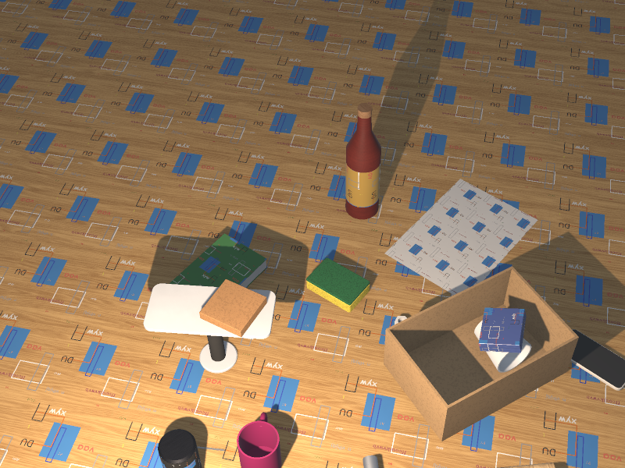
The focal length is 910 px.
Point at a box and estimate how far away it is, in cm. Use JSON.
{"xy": [502, 330], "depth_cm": 174.0}
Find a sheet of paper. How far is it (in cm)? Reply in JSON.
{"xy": [461, 238], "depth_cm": 203.6}
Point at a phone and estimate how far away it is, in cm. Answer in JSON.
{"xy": [599, 362], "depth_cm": 180.4}
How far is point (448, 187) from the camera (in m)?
2.14
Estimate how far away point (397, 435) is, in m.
1.72
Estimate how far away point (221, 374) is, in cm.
181.4
